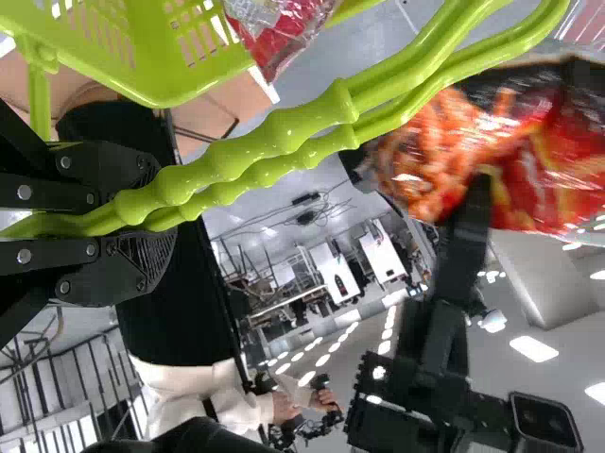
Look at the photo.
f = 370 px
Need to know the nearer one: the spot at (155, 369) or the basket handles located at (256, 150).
the basket handles located at (256, 150)
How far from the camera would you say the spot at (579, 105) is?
20.1 centimetres
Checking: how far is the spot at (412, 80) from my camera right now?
11.4 centimetres
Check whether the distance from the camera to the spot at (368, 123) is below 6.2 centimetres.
no
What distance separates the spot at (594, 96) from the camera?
19.9 centimetres
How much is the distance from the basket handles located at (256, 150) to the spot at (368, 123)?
4.0 centimetres
